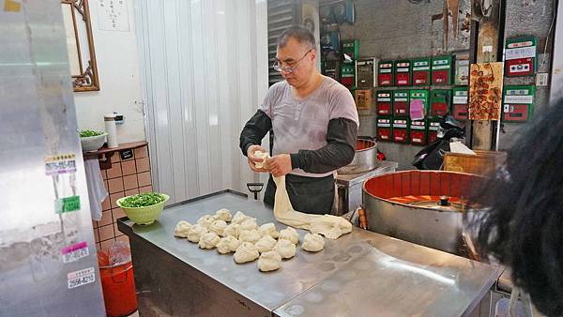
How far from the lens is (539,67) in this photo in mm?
3312

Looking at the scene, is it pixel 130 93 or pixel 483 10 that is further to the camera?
pixel 130 93

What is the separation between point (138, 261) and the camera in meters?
1.63

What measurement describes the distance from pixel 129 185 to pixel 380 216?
7.17ft

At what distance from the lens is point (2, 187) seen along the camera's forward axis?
65.5 inches

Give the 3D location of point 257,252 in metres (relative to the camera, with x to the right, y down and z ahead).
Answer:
(-0.08, 0.33, 1.30)

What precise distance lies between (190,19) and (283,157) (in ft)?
6.73

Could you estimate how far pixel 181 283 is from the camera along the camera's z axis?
1366mm

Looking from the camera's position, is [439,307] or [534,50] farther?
[534,50]

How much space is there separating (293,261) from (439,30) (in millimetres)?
3585

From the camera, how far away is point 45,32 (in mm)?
1731

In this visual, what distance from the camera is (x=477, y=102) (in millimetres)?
2139

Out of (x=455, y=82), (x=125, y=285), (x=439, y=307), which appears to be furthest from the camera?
(x=455, y=82)

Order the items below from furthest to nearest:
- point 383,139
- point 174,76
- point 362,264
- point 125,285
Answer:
point 383,139 → point 174,76 → point 125,285 → point 362,264

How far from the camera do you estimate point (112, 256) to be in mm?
2633

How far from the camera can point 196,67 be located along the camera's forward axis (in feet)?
10.7

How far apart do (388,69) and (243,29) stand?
1.82m

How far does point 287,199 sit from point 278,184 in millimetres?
82

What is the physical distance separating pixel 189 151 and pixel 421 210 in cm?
242

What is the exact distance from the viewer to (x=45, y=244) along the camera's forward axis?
6.00 feet

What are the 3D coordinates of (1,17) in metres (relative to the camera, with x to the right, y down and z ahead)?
(-1.22, -0.61, 1.61)

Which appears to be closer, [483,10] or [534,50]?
[483,10]

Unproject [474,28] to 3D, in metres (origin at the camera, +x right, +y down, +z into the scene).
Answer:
(1.09, -0.73, 2.09)
